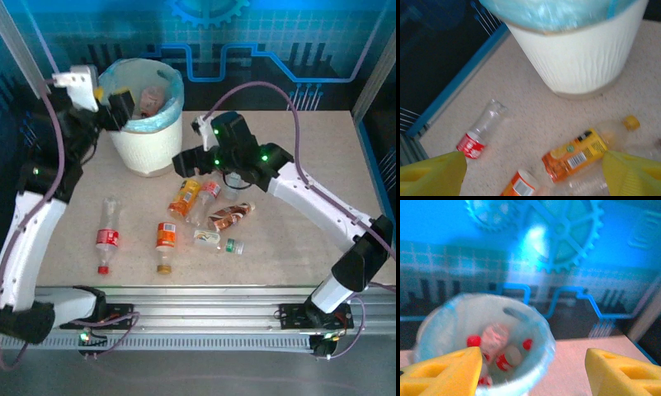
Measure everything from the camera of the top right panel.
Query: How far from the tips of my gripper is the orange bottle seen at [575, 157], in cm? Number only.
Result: 23.8
